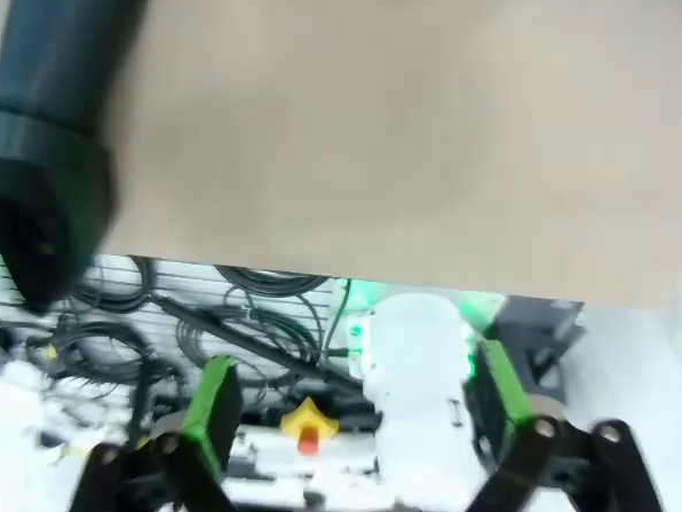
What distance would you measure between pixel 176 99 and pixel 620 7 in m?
0.273

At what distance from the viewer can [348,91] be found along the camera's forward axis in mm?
224

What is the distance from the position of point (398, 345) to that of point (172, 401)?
20.59 inches

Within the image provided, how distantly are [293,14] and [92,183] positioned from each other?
146 mm

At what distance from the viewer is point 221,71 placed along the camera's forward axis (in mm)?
215

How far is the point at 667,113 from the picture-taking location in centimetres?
21.4

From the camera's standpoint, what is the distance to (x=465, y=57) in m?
0.207

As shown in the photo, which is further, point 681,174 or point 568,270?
point 568,270

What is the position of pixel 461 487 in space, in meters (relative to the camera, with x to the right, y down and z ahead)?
(0.123, 0.237, 0.367)

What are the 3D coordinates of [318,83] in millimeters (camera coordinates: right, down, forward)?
(-13, -98, 221)

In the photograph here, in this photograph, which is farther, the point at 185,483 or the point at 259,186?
the point at 259,186

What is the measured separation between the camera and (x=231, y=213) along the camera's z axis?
0.284 meters

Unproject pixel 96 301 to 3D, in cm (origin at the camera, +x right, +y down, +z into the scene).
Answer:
(-37.1, 6.7, 55.1)

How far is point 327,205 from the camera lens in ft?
0.916

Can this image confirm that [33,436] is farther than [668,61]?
Yes

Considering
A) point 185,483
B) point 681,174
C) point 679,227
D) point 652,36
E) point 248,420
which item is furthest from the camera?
point 248,420

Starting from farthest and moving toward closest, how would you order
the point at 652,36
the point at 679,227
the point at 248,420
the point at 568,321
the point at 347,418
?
the point at 568,321 > the point at 248,420 > the point at 347,418 > the point at 679,227 > the point at 652,36

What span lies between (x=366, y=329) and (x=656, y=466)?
5.204ft

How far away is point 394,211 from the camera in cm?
28.3

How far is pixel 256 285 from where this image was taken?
20.71 inches

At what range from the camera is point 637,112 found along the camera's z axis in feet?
0.713

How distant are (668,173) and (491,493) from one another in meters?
0.307

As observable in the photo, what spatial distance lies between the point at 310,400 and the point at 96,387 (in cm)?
46.8
